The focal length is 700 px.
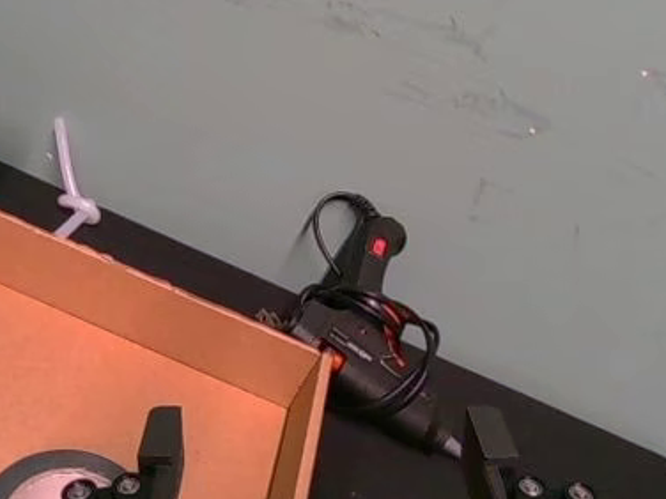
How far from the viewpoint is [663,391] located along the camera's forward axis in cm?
46.1

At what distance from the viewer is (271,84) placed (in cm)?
39.3

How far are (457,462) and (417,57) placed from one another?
0.713 feet

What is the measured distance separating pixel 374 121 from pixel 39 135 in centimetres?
21.1

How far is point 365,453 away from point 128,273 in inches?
5.76

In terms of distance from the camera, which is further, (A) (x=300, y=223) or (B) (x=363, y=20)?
(A) (x=300, y=223)

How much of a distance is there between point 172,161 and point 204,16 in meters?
0.091

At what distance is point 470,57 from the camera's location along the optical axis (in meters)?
0.375

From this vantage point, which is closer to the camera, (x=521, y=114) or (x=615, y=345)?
(x=521, y=114)

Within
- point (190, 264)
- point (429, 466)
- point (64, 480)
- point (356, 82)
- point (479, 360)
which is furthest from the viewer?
point (479, 360)

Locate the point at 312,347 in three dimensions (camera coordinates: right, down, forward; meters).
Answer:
(-0.010, 0.047, 0.340)

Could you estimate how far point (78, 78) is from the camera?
408 mm

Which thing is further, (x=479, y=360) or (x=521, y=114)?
(x=479, y=360)

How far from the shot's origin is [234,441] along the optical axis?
1.061 ft

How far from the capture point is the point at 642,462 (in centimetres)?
44.5

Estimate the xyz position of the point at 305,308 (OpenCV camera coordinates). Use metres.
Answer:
(-0.014, 0.030, 0.361)

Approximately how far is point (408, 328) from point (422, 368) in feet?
0.204

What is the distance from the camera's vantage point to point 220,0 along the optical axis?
14.80 inches

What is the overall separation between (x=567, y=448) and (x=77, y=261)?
11.92 inches

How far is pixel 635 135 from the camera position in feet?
1.268

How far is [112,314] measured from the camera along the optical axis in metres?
0.342

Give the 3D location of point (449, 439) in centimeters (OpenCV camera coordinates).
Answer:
(6.0, 9.8, 36.9)

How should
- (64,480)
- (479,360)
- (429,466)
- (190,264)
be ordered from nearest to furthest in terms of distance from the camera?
1. (64,480)
2. (429,466)
3. (190,264)
4. (479,360)
